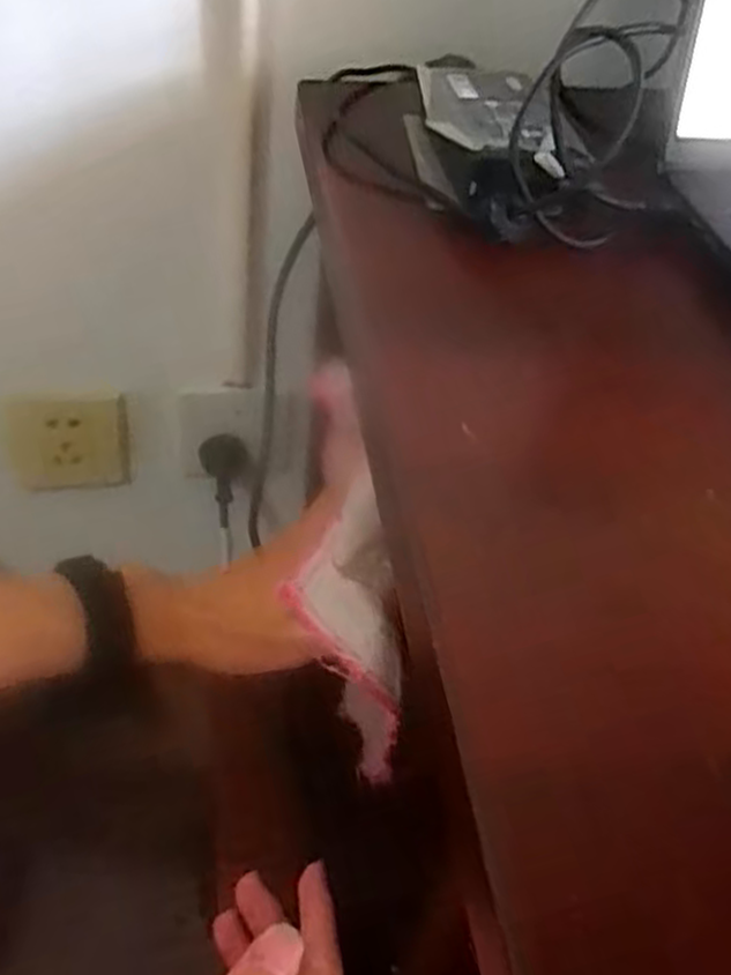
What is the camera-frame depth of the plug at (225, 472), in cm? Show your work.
Edge pixels: (201, 442), (229, 527)
True size across the view: about 7.2 cm
Size in the image = sqrt((229 - 201)^2 + (527 - 442)^2) = 89 px
Focal length: about 870 px
Distance = focal length * true size / size in the image = 870 * 7.2 / 89 = 70.4 cm
